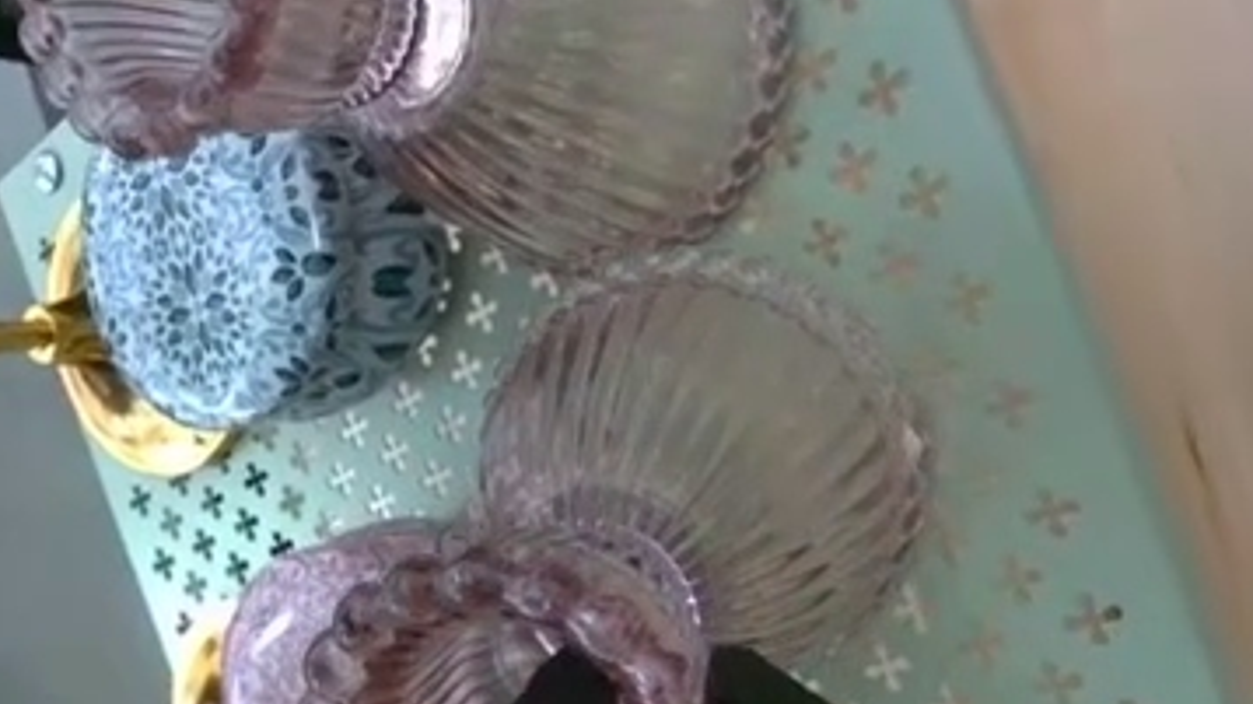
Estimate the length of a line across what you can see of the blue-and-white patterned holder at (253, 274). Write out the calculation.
Actual span ≈ 6.3 cm
Opposite edges: (92, 305), (449, 256)
Apparent span = sqrt((449 - 92)^2 + (305 - 256)^2) = 360 px
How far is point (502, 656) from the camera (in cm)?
11.2
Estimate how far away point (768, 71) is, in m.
0.172
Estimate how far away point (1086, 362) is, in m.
0.158
